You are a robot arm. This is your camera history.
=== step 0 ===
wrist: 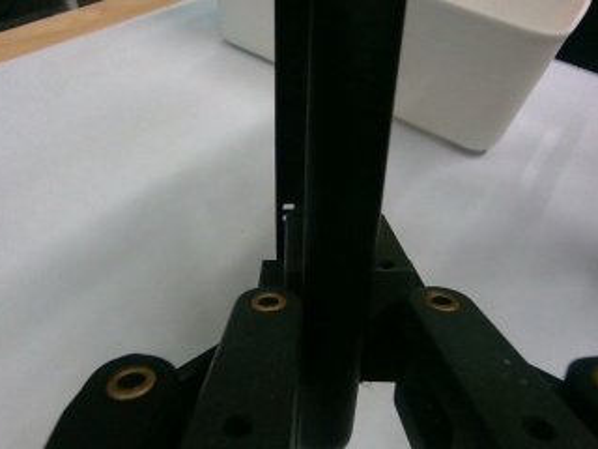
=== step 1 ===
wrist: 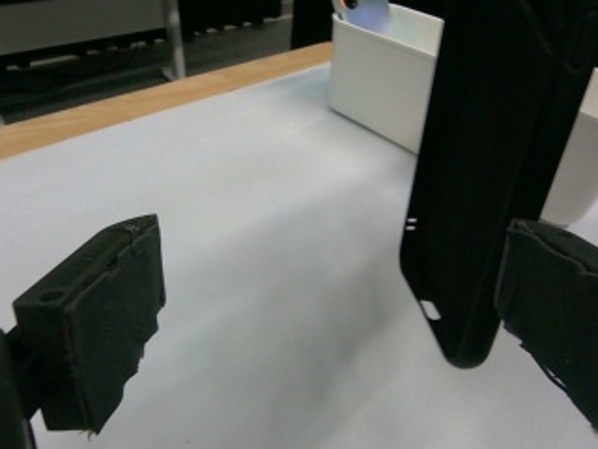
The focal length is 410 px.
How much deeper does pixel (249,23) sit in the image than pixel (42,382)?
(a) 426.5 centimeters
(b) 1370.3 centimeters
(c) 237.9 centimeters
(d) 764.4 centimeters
c
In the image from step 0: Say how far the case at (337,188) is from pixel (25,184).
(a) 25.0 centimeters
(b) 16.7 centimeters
a
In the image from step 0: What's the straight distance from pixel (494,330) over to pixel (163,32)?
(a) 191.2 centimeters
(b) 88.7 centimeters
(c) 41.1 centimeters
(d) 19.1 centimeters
c
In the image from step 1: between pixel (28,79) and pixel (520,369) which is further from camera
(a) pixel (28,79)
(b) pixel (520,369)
a
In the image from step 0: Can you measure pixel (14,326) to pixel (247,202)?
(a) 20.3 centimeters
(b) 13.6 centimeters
b
